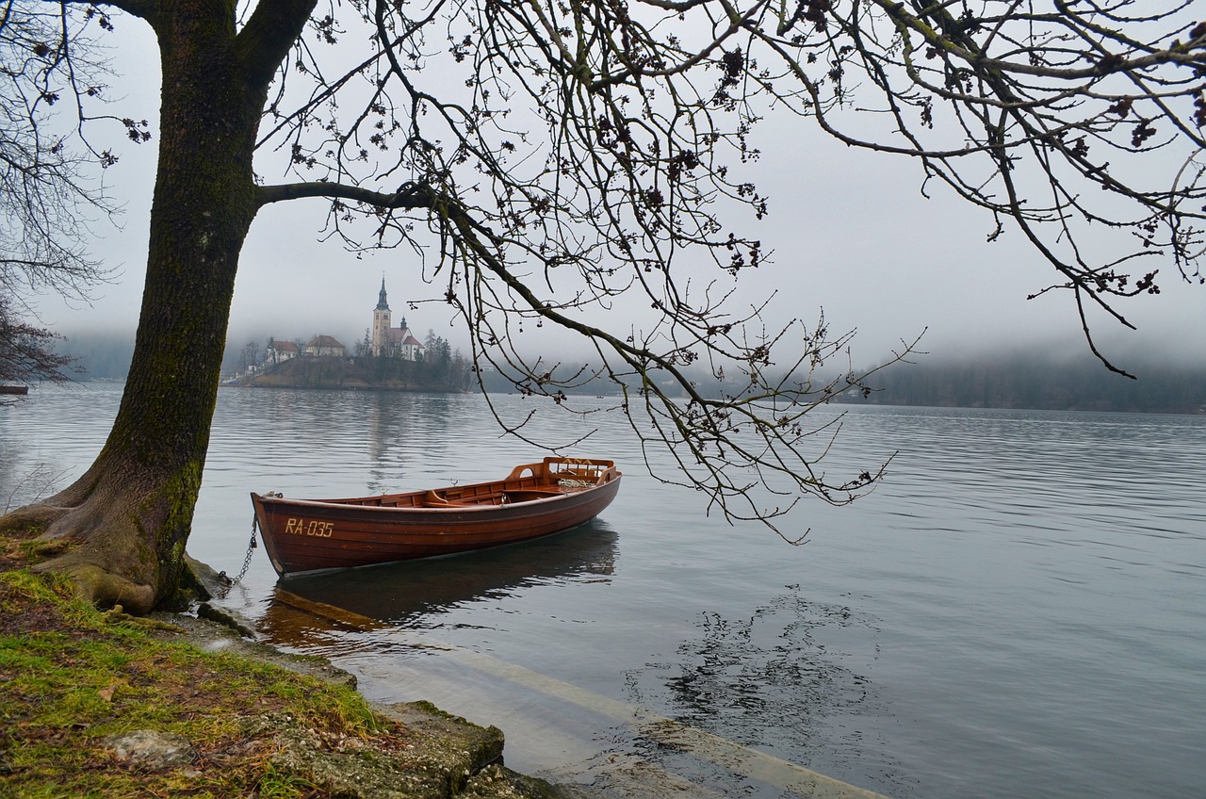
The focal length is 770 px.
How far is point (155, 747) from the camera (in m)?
3.30
